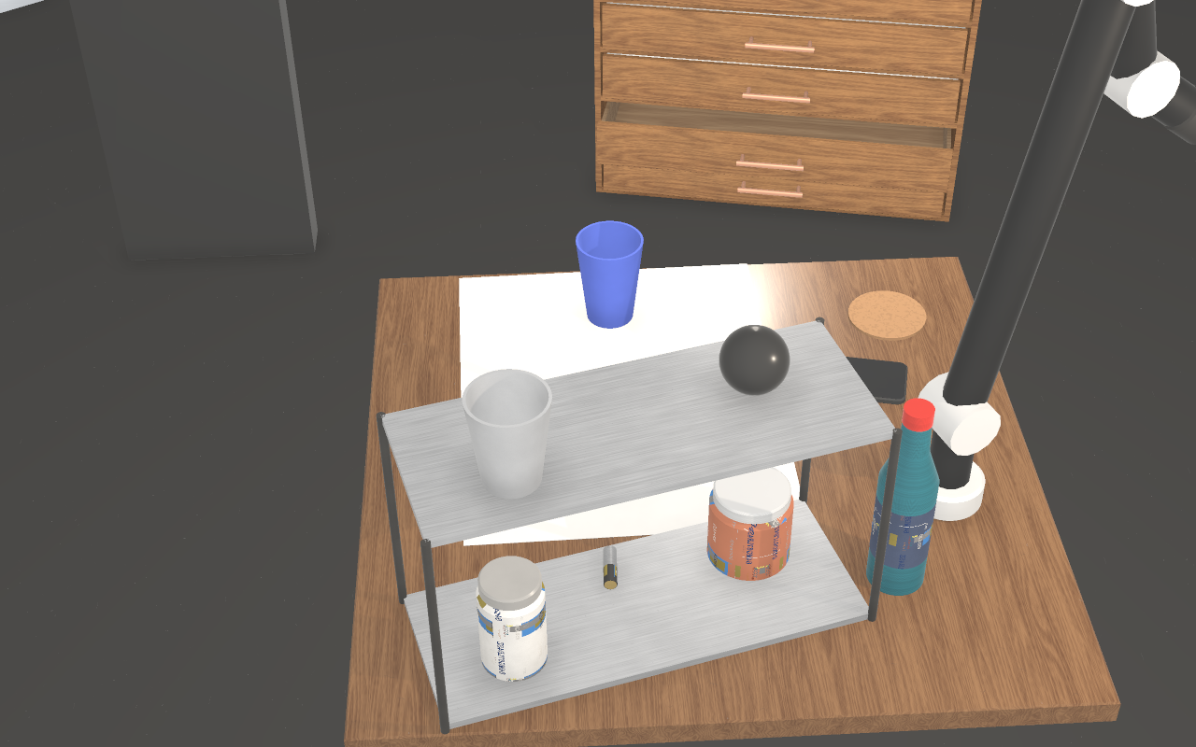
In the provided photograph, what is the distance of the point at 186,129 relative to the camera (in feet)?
11.121

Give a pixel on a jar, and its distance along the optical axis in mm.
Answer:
(750, 524), 1717 mm

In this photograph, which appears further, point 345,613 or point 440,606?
point 345,613

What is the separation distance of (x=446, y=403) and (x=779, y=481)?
36.3cm

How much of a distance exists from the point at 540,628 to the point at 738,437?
0.270 metres

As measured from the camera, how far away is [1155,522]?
2966 millimetres

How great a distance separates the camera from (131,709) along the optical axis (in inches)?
105.18

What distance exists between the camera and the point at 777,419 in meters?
1.590

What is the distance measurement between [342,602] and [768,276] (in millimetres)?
1046

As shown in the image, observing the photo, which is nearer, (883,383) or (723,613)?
(723,613)

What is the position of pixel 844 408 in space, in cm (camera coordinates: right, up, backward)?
(23.1, -3.3, -160.1)

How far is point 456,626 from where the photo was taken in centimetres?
172.7

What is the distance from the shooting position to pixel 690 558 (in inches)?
70.70

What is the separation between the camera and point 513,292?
2168 millimetres

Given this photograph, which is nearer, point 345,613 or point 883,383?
point 883,383

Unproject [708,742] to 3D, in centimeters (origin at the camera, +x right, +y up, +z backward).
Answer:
(16.9, -56.5, -261.1)

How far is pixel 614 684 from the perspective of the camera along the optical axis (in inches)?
65.93

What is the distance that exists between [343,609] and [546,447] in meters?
1.358
